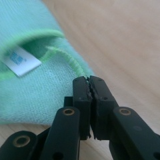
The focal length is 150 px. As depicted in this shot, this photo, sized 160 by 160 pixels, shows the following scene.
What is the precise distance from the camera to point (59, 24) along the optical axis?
172mm

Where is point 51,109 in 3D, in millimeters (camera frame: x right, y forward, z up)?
(-20, 100, -20)

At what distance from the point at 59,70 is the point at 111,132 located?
2.49 inches

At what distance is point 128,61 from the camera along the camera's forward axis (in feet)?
0.50

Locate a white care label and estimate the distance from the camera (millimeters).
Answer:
(20, 60), 122 millimeters

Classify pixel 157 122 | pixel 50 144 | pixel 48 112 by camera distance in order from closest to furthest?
1. pixel 50 144
2. pixel 48 112
3. pixel 157 122

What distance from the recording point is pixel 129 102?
13.5 cm

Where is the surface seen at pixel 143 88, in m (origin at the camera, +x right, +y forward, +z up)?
(0.061, 0.142, -0.008)

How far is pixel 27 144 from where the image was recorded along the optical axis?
0.174ft

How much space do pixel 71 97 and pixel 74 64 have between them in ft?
0.12

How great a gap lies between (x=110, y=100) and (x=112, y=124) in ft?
0.04

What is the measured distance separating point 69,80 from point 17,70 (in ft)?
0.15

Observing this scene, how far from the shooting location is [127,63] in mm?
152

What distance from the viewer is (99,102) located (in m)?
0.08

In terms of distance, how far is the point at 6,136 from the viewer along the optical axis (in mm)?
111

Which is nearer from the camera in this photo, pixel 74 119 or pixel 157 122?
pixel 74 119

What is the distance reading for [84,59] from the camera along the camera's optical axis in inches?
6.02

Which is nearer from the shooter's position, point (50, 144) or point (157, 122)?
point (50, 144)
